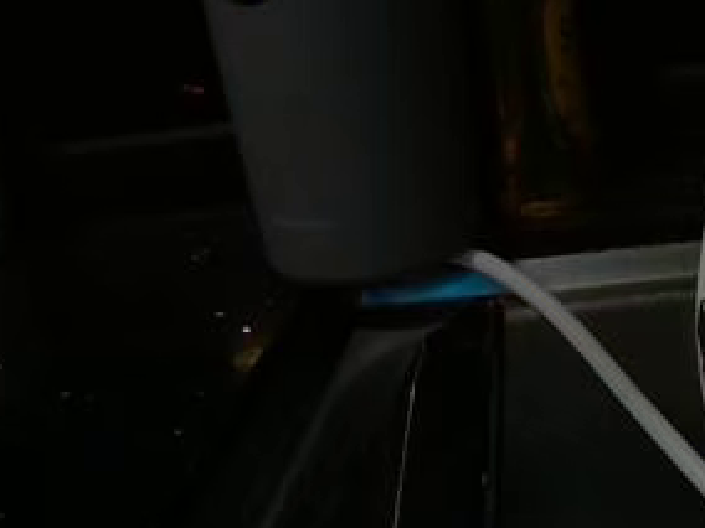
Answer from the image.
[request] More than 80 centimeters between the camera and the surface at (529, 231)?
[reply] no
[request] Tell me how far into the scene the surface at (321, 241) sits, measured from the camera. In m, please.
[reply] That's 0.494 meters.
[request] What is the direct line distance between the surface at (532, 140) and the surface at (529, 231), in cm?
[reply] About 4.9 centimeters, straight-line.
